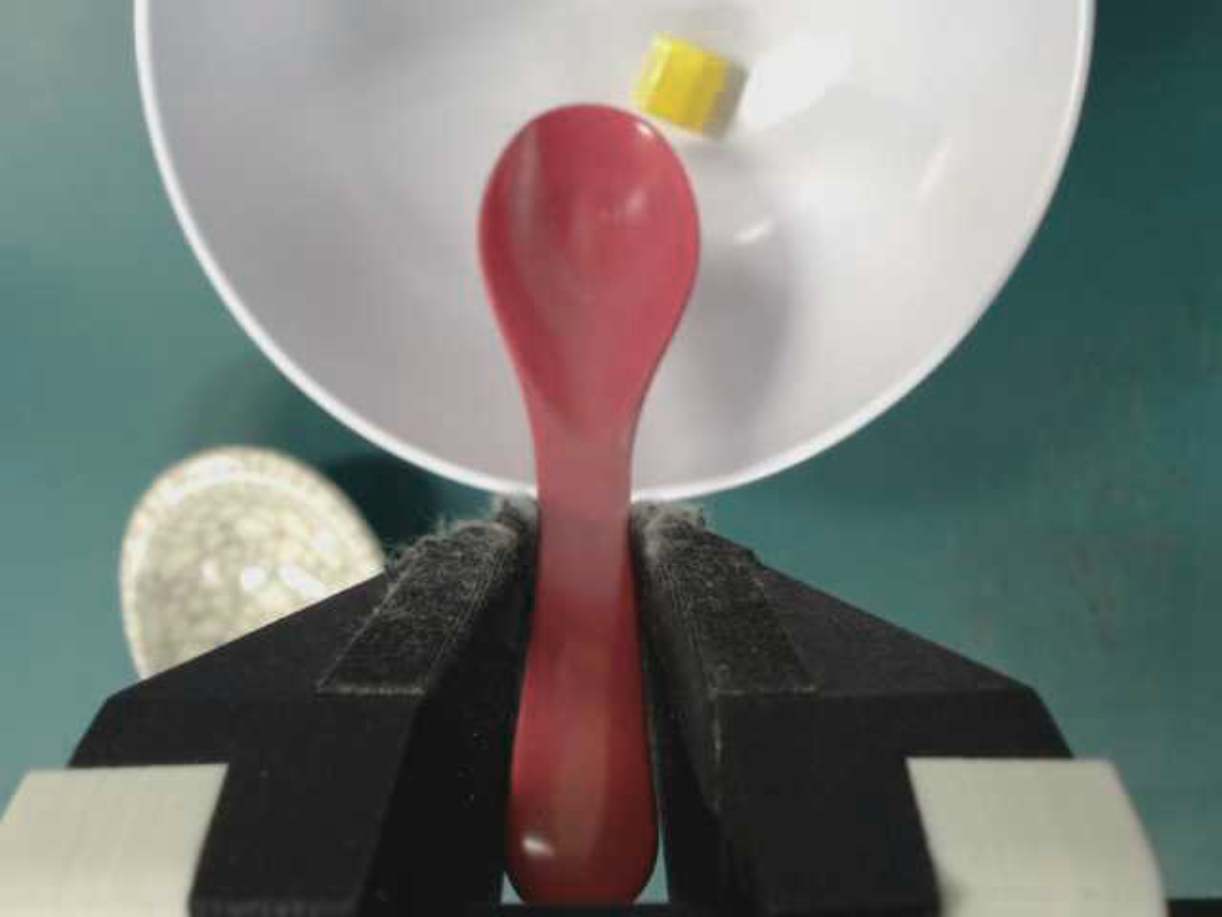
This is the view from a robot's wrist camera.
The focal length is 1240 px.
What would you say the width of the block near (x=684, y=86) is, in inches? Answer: 0.8 inches.
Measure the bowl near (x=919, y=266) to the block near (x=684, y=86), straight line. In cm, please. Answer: 6.0 centimeters.
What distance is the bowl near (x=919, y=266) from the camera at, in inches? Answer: 8.7 inches.
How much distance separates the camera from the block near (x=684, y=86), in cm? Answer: 24.2 centimeters.
